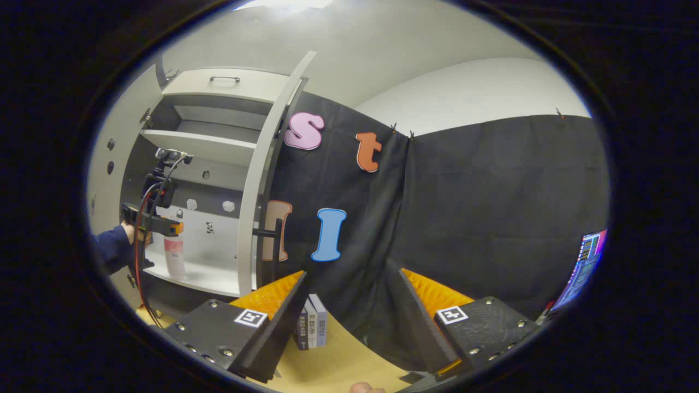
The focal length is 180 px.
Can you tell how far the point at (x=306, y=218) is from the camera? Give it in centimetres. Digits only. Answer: 77.4
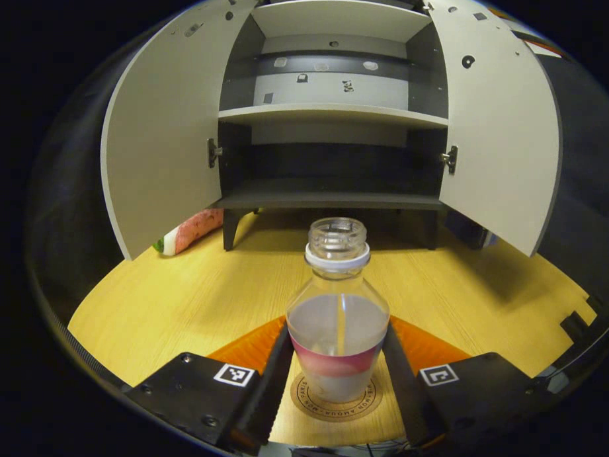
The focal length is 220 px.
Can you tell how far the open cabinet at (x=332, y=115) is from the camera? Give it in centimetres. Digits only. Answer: 36.4
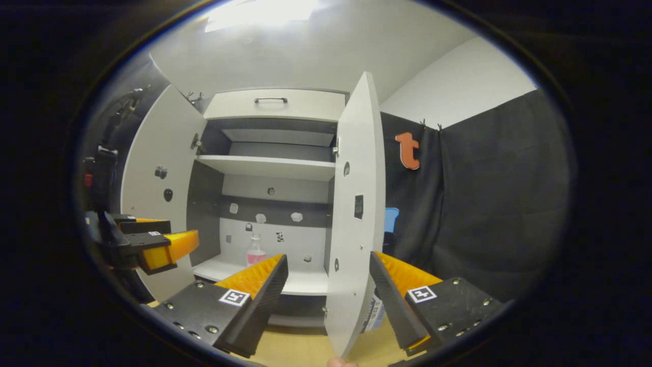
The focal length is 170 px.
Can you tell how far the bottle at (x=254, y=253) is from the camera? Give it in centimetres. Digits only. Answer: 40.9
